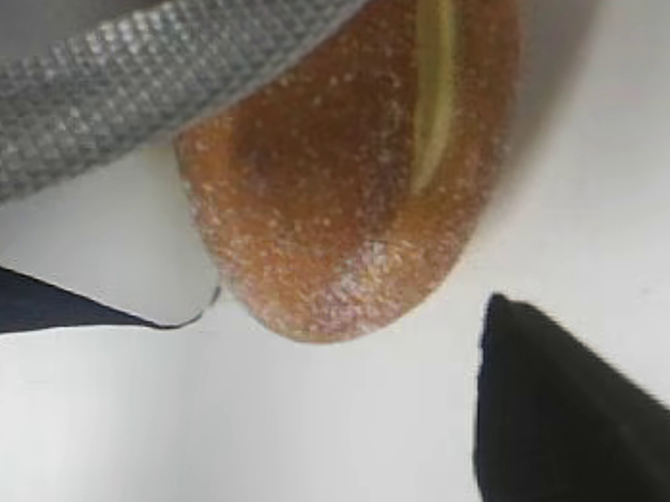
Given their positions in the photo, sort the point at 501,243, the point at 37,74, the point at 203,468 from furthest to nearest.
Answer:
1. the point at 203,468
2. the point at 501,243
3. the point at 37,74

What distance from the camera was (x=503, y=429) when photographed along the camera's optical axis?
4.54 inches

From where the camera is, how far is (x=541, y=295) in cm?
20.7

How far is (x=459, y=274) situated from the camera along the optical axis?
21.8 cm

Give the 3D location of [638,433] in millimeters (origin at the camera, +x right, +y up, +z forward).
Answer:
(27, -16, 92)

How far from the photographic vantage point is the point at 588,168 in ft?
0.640

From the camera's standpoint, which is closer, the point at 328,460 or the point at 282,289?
the point at 282,289

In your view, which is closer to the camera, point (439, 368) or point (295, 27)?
point (295, 27)

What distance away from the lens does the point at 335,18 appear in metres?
0.104

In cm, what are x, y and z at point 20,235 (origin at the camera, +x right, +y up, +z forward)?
(-6.8, 0.3, 19.9)

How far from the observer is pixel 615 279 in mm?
197

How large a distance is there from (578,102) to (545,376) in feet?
0.341

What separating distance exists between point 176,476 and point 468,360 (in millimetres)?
113

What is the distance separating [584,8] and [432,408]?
0.097 meters

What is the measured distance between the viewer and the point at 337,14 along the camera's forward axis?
4.09 inches

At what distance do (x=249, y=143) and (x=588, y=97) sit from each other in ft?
0.241

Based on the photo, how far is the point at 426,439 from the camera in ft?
0.760

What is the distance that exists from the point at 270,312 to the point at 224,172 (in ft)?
0.106

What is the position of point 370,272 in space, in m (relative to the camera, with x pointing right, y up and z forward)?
(0.006, -0.004, 0.173)

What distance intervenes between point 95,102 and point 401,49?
6.8 centimetres

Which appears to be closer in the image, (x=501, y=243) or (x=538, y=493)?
(x=538, y=493)

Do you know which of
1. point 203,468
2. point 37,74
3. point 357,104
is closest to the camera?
point 37,74

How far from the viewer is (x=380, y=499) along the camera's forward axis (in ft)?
0.801
